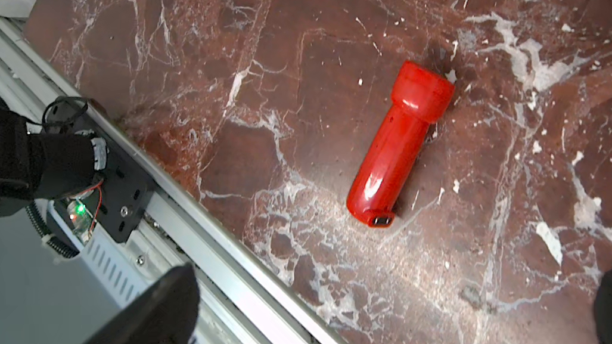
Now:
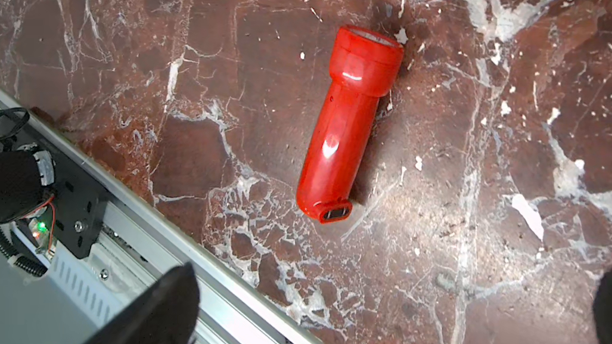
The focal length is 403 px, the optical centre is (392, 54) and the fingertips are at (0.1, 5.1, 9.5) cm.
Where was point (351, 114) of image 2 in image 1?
[406, 136]
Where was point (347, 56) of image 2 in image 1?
[410, 86]
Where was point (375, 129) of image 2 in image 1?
[420, 153]
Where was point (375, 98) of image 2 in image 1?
[427, 124]
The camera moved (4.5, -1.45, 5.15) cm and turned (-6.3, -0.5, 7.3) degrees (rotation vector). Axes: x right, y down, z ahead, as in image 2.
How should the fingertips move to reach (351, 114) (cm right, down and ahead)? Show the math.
Same point in image 1: (406, 136)
Lens distortion: small
Without the rotation = (406, 136) rotated by (6.3, 0.5, -7.3) degrees = (417, 88)
Disparity in x = 417 − 351 = 66 px
Pixels from centre = 417 − 392 = 25 px
Depth = (focal length × move right − pixels from centre × move ahead) / disparity = (403 × 4.5 − 25 × 5.15) / 66 = (1813.5 − 128.75) / 66 = 1684.75 / 66 = 25.5 cm
Right of the camera ≈ -2.6 cm
Down from the camera ≈ 3.5 cm
From the fingertips = (right, down, depth) − fingertips = (-2.6, 3.5, 25.5) − (0.1, 5.1, 9.5) = (-2.7, -1.6, 16.0) cm
Between the fingers? no
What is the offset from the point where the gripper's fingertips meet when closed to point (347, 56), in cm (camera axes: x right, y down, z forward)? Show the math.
Same point in image 1: (410, 86)
Lens distortion: small
Without the rotation = (410, 86) rotated by (6.3, 0.5, -7.3) degrees = (415, 39)
Disparity in x = 415 − 347 = 68 px
Pixels from centre = 415 − 392 = 23 px
Depth = (focal length × move right − pixels from centre × move ahead) / disparity = (403 × 4.5 − 23 × 5.15) / 68 = (1813.5 − 118.45) / 68 = 1695.05 / 68 = 24.9 cm
Right of the camera = (x − centre x) × depth / focal length = (347 − 392) × 24.9 / 403 = -2.8 cm
Down from the camera = (y − centre y) × depth / focal length = (56 − 54) × 24.9 / 403 = 0.1 cm
From the fingertips = (right, down, depth) − fingertips = (-2.8, 0.1, 24.9) − (0.1, 5.1, 9.5) = (-2.9, -5.0, 15.4) cm
Between the fingers? no
